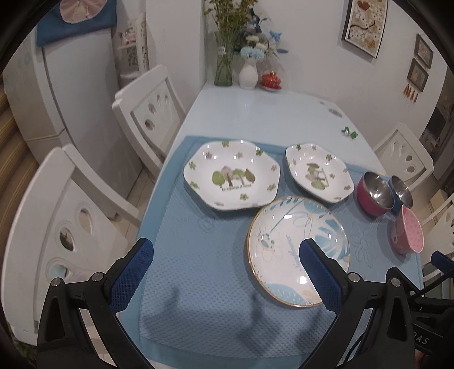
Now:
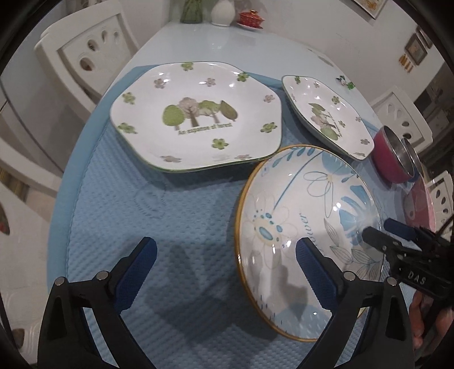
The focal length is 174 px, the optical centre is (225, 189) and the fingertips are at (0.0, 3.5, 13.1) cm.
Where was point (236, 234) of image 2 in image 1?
[247, 242]
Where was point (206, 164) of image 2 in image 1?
[236, 208]
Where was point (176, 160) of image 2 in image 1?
[221, 204]
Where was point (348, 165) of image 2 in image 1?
[323, 207]
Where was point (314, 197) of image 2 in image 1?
[297, 226]
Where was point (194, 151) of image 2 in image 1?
[230, 200]
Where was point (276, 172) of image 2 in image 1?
[272, 212]
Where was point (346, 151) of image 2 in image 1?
[323, 198]
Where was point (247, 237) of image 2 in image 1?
[253, 244]
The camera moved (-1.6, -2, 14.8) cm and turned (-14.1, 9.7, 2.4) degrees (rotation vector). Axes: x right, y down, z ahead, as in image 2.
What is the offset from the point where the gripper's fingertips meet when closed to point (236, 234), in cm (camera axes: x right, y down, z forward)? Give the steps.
Same point in image 1: (247, 242)
Lens distortion: too large to triangulate
Depth ≈ 11.8 cm
Right of the camera = (x - centre x) × depth / focal length = (236 - 225) × 11.8 / 174 = 0.7 cm
Down from the camera = (y - centre y) × depth / focal length = (234 - 189) × 11.8 / 174 = 3.1 cm
From the fingertips = (right, down, depth) - fingertips = (0.7, 3.1, 11.8) - (0.0, 3.5, 13.1) = (0.7, -0.4, -1.3) cm
Between the fingers? yes
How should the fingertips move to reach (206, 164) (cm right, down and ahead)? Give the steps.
Same point in image 1: (236, 208)
Lens distortion: small
Without the rotation = (236, 208) rotated by (14.1, -9.7, -2.4) degrees = (206, 165)
Shift in y = 165 - 164 = 1 px, too small to triangulate
Depth ≈ 13.4 cm
Right of the camera = (x - centre x) × depth / focal length = (206 - 225) × 13.4 / 174 = -1.5 cm
Down from the camera = (y - centre y) × depth / focal length = (164 - 189) × 13.4 / 174 = -1.9 cm
From the fingertips = (right, down, depth) - fingertips = (-1.5, -1.9, 13.4) - (0.0, 3.5, 13.1) = (-1.5, -5.4, 0.3) cm
Between the fingers? no
